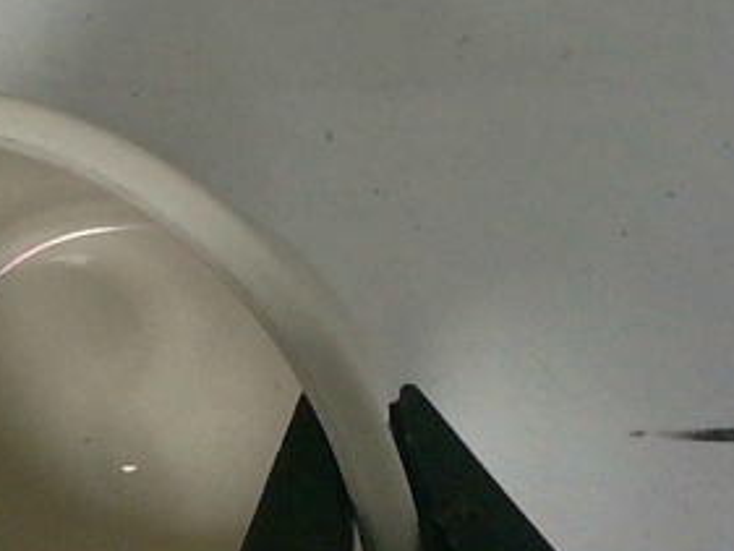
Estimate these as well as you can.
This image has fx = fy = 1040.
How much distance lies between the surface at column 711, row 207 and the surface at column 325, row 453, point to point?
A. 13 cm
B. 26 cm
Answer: A
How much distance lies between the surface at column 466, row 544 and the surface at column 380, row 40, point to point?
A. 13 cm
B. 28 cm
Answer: A
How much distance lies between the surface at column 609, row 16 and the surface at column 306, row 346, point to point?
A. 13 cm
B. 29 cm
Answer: A
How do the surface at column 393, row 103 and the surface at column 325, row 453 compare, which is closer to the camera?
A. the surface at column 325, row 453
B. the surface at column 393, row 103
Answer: A
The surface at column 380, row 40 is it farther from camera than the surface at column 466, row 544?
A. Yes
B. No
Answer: A
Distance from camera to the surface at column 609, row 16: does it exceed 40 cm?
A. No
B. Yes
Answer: A
